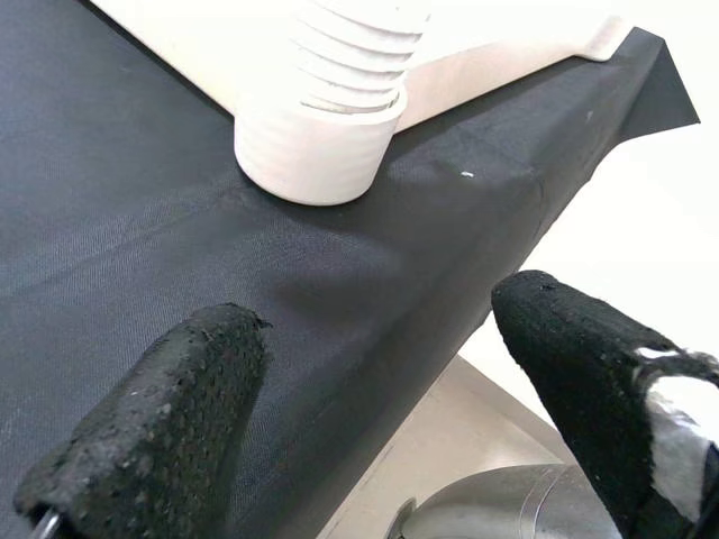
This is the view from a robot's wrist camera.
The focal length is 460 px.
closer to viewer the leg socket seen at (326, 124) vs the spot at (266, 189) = leg socket seen at (326, 124)
